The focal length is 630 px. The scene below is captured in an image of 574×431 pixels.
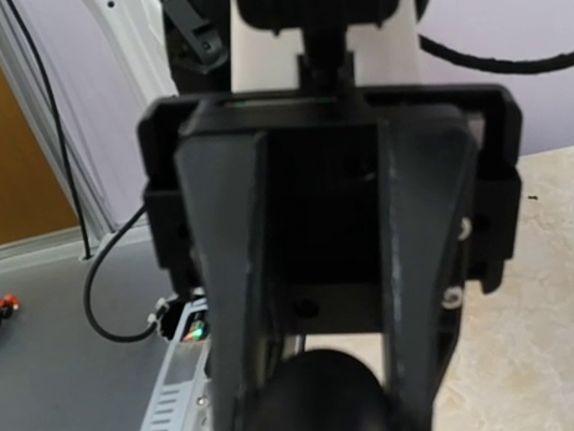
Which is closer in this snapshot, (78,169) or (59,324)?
(59,324)

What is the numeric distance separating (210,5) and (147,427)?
1.155 ft

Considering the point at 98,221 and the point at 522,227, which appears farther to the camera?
the point at 98,221

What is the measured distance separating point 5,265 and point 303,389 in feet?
2.819

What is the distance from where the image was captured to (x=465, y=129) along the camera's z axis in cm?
14.0

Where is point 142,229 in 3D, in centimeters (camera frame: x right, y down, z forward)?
(-18.6, 1.7, 80.7)

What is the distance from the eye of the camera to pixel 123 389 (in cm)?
54.8

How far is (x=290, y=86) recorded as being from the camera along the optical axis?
171 mm

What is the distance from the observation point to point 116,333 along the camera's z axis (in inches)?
24.77

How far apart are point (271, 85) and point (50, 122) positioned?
0.646 meters

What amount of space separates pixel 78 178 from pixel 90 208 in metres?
0.044

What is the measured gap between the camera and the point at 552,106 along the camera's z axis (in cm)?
69.5

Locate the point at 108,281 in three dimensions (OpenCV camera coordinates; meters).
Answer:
(-0.208, 0.076, 0.724)

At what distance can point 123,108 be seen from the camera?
2.464ft

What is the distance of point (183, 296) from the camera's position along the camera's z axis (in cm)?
19.2

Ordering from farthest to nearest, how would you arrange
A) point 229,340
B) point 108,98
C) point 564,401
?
point 108,98 → point 564,401 → point 229,340

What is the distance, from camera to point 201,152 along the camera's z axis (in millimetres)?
142

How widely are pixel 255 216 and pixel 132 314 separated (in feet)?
1.816

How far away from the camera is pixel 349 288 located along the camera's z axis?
0.164 m

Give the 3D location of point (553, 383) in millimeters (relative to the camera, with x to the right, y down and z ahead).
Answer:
(185, 117, 410)

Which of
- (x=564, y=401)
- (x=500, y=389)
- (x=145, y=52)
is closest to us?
(x=564, y=401)

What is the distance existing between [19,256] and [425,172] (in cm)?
83.7
